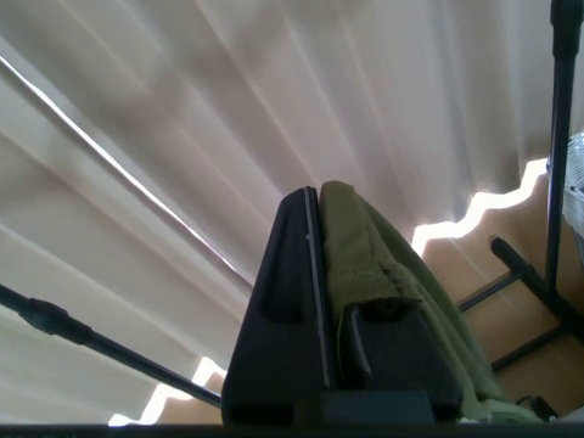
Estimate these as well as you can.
What's the depth to the surface at (x=123, y=254)? [m] Round it.
Around 0.83 m
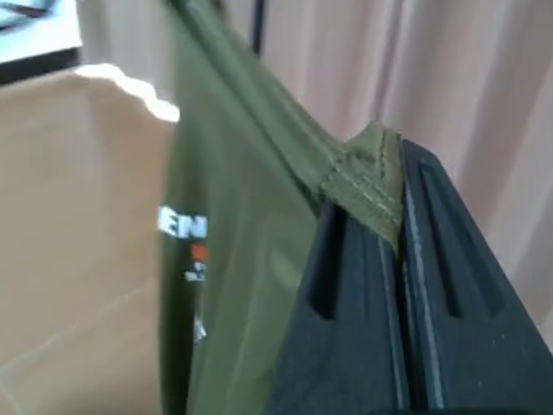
What's the depth to the surface at (x=122, y=214)? [m] Round it.
Around 1.39 m
